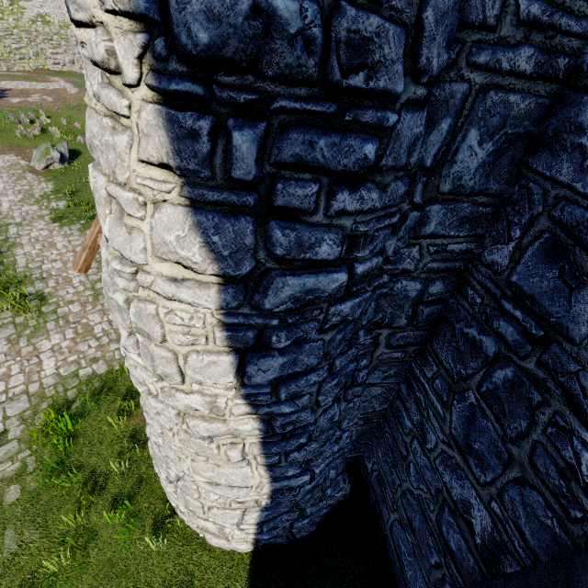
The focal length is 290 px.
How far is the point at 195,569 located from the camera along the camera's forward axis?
4.83 metres

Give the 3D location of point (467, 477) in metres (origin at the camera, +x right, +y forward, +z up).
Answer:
(1.90, 3.22, -2.01)

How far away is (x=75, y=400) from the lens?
6.84 metres

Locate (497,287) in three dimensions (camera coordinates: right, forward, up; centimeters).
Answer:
(189, 273, 6)

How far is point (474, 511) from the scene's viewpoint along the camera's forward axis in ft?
10.3

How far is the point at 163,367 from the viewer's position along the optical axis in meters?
2.62

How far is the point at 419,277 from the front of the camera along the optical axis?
3.11m

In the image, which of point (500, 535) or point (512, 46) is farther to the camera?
point (500, 535)

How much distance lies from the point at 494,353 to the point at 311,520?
176 inches

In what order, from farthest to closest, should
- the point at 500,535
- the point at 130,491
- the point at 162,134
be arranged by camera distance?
1. the point at 130,491
2. the point at 500,535
3. the point at 162,134

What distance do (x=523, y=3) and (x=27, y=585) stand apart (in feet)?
28.8

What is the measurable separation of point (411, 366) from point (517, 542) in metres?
1.99

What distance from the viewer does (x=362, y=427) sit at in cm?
530

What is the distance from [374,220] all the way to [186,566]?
6158mm

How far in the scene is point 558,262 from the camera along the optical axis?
2.21 metres

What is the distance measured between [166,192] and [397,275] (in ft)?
7.38

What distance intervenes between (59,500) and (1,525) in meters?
0.83

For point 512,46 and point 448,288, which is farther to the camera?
point 448,288

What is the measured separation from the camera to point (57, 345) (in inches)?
313

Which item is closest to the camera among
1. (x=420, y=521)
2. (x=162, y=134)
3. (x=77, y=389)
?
(x=162, y=134)

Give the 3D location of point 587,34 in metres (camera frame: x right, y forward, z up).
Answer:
(1.93, 1.93, 1.71)

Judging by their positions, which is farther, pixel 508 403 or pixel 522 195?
pixel 508 403

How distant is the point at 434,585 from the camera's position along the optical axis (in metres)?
3.91
